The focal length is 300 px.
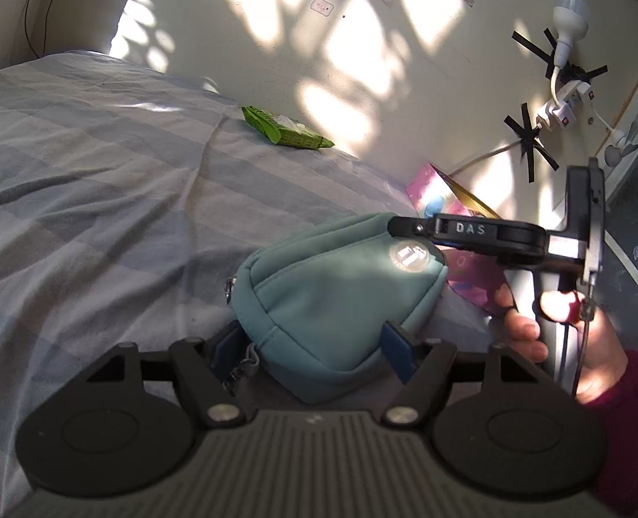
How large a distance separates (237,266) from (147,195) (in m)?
0.085

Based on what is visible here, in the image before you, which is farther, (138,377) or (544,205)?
(544,205)

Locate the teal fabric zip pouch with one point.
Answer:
[340, 294]

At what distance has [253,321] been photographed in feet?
0.417

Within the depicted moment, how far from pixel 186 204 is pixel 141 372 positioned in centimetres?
15.3

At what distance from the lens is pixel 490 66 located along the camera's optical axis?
1.376ft

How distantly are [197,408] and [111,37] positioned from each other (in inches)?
24.54

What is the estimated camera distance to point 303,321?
0.436 ft

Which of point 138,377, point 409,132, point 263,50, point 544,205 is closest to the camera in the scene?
point 138,377

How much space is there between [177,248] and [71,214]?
77 millimetres

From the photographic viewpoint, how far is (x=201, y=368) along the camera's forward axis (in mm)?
78

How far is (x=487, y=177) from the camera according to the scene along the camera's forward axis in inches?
23.06

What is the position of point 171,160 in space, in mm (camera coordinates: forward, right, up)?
(234, -129, 87)

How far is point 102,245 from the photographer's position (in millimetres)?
142

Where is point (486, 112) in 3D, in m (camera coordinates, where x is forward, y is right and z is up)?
(0.485, 0.337, 0.290)

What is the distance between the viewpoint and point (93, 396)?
53 mm

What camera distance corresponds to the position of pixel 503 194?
2.025ft

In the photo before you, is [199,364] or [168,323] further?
[168,323]

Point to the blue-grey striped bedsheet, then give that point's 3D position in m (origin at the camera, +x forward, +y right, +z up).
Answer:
(116,189), at (0.176, -0.143, 0.049)
